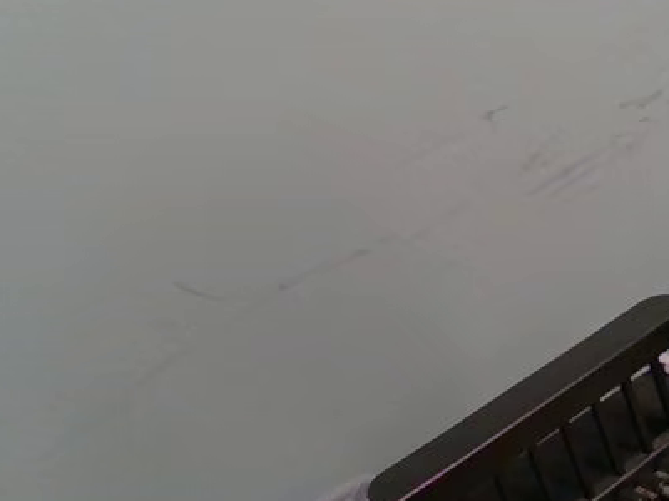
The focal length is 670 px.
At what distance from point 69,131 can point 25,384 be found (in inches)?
6.33

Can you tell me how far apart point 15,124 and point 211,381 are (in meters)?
0.199

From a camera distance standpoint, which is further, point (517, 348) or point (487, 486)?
point (517, 348)

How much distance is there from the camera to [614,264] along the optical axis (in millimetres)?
534

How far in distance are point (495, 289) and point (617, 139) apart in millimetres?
154

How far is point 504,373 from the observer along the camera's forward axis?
0.523 metres

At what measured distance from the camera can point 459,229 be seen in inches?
19.00

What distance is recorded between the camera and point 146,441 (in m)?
0.455

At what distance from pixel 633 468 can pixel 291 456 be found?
9.22 inches

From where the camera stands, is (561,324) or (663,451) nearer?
(663,451)

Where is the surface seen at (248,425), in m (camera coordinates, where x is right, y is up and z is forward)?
(-0.060, -0.123, 0.472)

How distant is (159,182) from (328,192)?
107mm

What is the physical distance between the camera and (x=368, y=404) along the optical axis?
49.3 centimetres

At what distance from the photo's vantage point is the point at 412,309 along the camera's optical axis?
0.485m

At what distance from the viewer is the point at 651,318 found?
0.384 meters

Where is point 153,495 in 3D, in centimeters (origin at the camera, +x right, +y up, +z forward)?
(-12.4, -16.8, 46.4)

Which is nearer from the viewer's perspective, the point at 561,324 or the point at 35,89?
the point at 35,89

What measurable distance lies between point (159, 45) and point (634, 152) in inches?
14.33

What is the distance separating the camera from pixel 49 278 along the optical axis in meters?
0.416

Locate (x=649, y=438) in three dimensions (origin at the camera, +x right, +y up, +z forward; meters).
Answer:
(0.198, -0.119, 0.400)

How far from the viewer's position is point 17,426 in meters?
0.433
